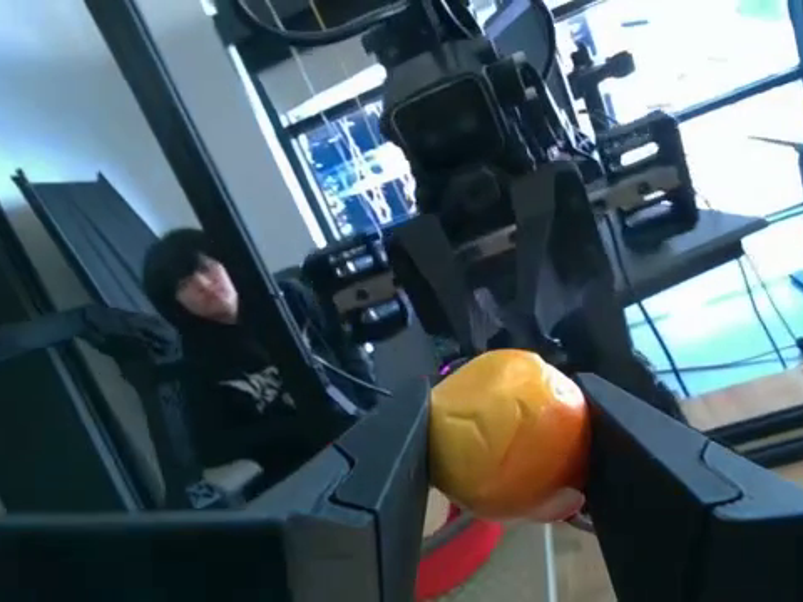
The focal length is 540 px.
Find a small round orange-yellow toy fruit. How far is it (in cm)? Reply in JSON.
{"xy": [507, 420], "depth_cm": 8.8}
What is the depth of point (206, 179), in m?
0.567
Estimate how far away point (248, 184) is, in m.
3.276
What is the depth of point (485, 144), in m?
0.247
